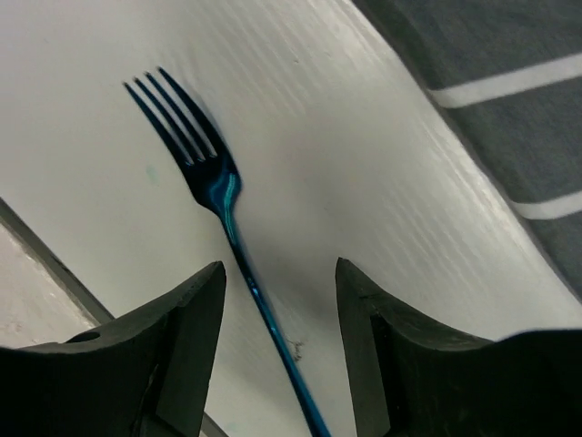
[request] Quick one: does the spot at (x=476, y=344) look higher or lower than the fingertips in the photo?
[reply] lower
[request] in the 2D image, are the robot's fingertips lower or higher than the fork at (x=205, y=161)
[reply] lower
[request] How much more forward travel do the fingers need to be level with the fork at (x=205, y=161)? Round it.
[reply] 3 centimetres
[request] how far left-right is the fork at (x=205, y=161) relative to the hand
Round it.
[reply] 3 centimetres left
